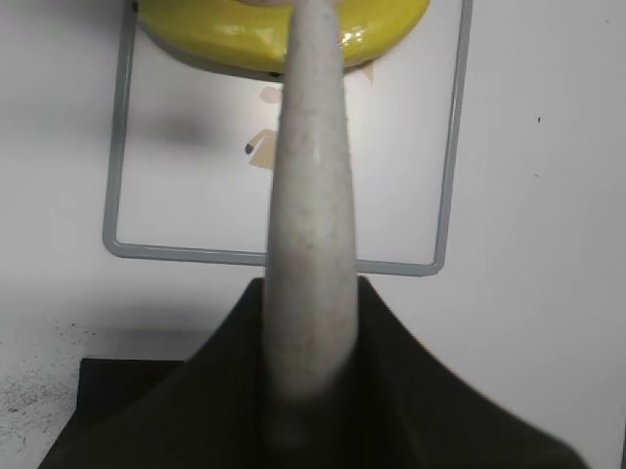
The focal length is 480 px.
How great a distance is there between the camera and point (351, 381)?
92 mm

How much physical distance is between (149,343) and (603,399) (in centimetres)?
32.7

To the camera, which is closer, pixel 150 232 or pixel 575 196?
pixel 150 232

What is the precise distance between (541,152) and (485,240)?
7.4cm

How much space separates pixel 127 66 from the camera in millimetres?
291

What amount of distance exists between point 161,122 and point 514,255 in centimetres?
25.4

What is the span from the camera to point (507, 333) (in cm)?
34.3

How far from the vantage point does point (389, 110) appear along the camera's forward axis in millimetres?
320

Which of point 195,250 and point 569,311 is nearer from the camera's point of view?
point 195,250

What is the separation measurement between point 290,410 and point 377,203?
0.241 meters

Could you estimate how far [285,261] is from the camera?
0.091m

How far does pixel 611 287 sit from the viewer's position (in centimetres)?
35.5

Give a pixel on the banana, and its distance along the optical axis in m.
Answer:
[225, 29], 0.270 m

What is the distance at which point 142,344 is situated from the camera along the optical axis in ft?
0.991

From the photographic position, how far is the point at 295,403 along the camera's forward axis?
0.089 m

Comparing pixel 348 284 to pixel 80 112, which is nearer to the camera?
pixel 348 284

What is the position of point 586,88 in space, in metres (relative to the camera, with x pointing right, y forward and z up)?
(0.193, 0.344, 0.091)

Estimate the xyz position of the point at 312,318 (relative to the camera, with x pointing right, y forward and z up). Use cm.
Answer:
(0.0, 8.9, -1.9)
